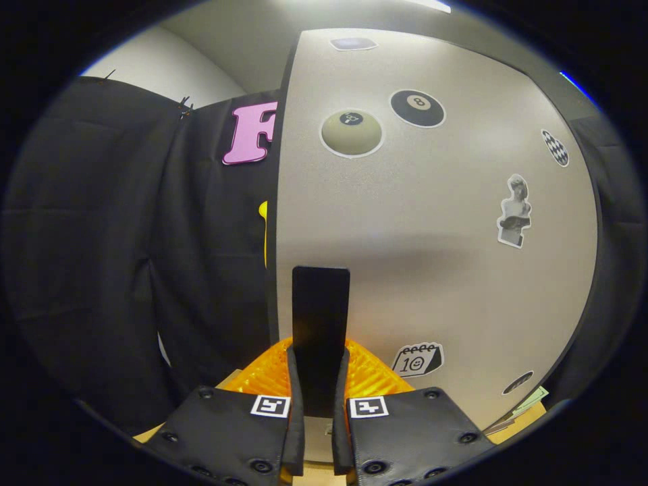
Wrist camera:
Does the gap between the lens and the dark upright handle at (320, 324) exceed 200 mm? Reply YES or NO. -> NO
What depth would a depth sensor at the camera report for the pale cabinet door at (426, 256) in mm? Tell me briefly. -> Close to 130 mm.
is the spot at (234, 297) closer than 800 mm to the camera
Reply YES or NO. -> YES
Give me the range from the camera to the spot at (430, 301). I need it in mm. Tell me briefly. -> Around 130 mm.
Estimate how far from the lens the spot at (271, 256) is. I need it in mm. Answer in a sentence. -> I'd say 145 mm.
Along the viewing direction, how far away is the spot at (164, 244) in mm? Answer in a sentence. -> The camera is 618 mm from the spot at (164, 244).
